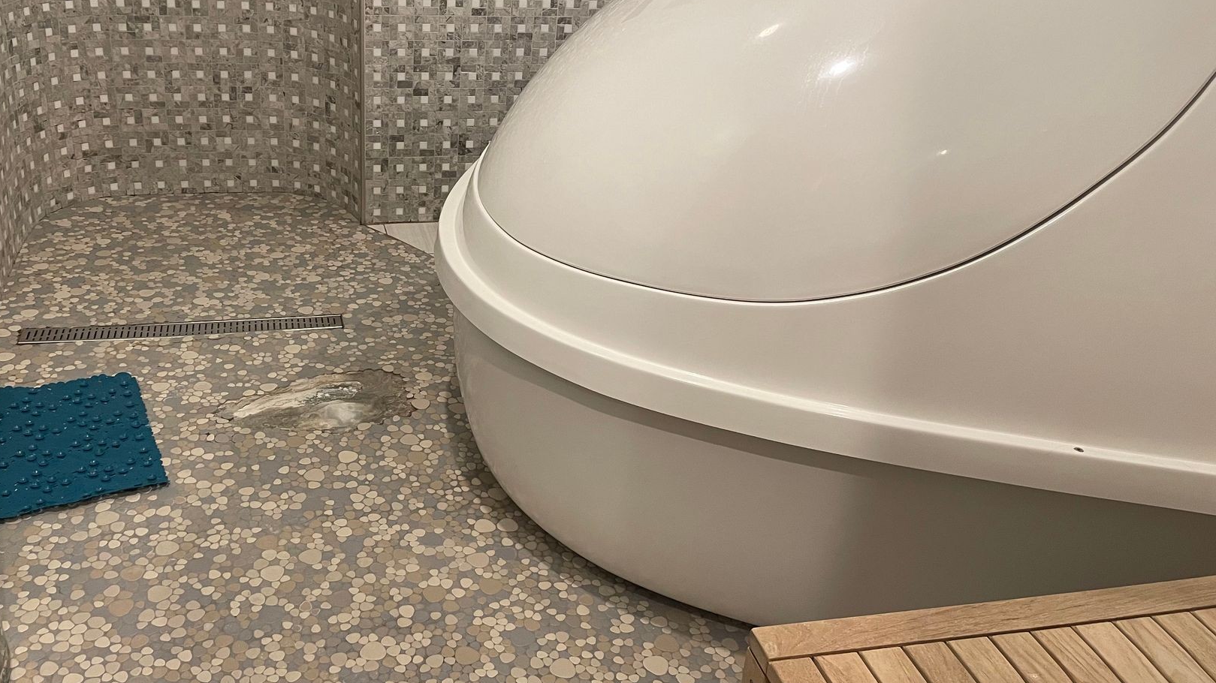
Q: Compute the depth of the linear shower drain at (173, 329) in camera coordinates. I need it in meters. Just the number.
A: 3.622
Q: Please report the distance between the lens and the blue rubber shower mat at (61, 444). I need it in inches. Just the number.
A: 124.1
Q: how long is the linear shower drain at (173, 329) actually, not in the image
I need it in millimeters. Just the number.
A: 754
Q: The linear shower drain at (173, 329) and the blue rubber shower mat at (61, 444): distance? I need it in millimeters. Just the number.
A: 536
